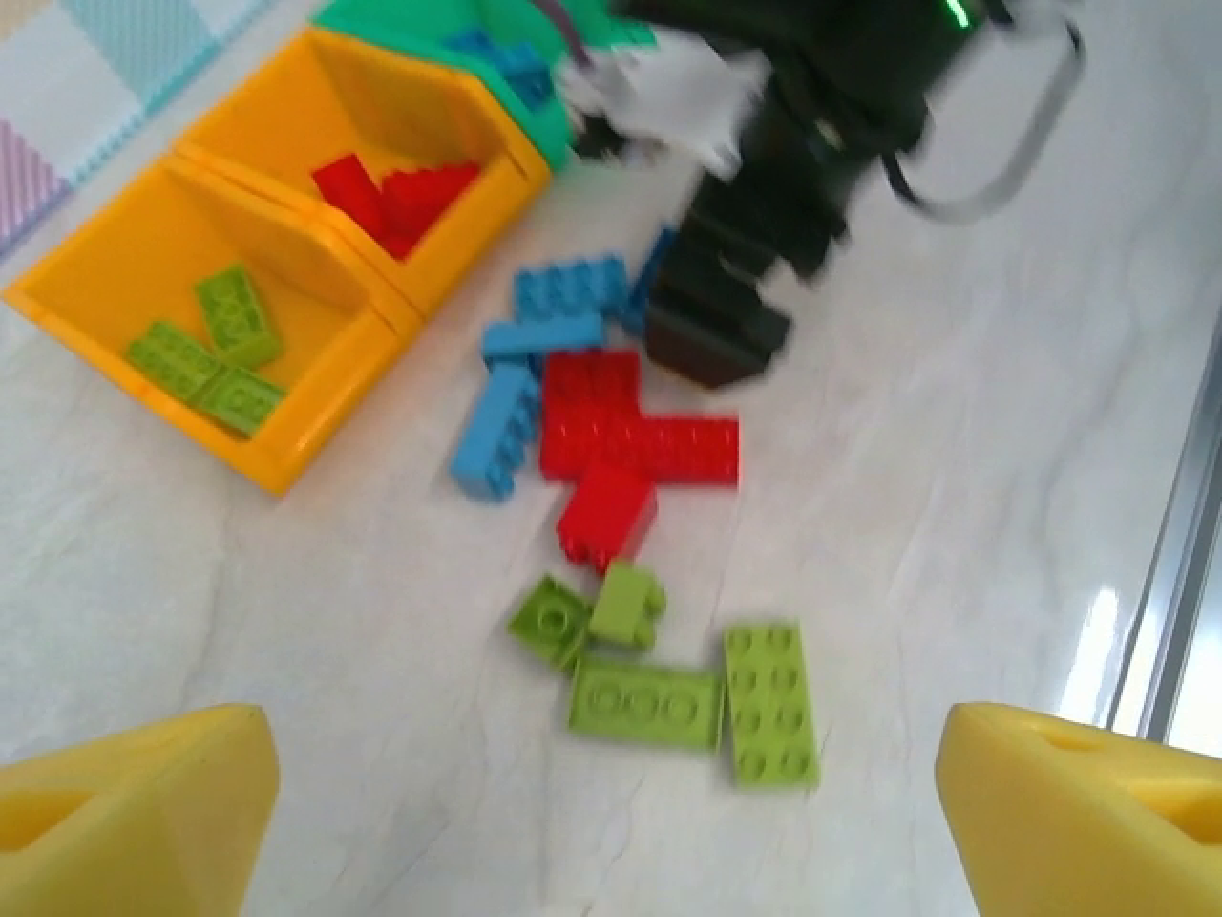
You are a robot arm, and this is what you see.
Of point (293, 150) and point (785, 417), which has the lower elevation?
Point (785, 417) is lower.
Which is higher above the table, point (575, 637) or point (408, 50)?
Point (408, 50) is higher.
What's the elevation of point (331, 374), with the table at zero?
It's 0.041 m up.
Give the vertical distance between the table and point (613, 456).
It's 0.019 m up.
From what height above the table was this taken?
The camera is at 0.335 m.
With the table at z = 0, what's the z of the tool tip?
The tips are 0.237 m up.
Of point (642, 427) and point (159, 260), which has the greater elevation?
It's point (159, 260).
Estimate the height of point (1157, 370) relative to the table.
Its height is 0.000 m.
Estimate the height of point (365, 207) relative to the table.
It's 0.028 m up.
